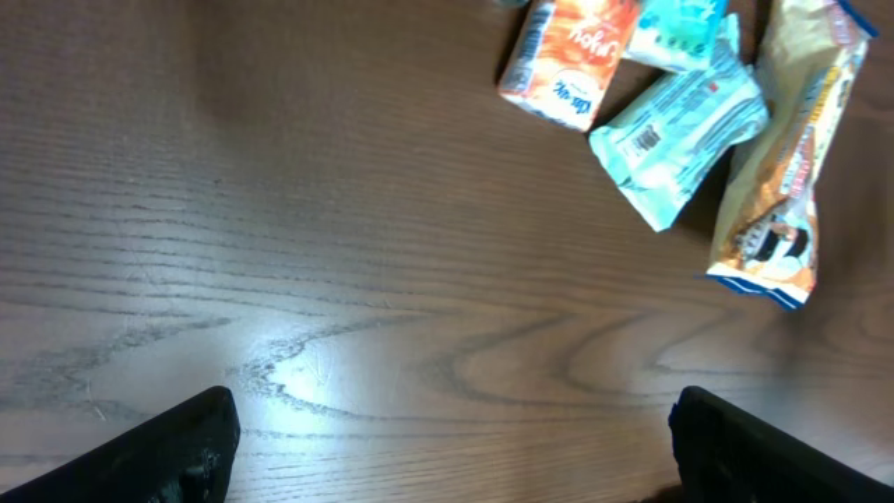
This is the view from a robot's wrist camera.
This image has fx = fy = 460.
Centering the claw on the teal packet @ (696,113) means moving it 15.0cm to the right and 2.7cm up.
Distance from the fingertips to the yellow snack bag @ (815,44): 34.0cm.
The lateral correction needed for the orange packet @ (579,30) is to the right.
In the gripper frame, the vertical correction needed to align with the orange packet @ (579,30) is 7.3cm up.
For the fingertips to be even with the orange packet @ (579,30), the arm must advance 18.3cm.
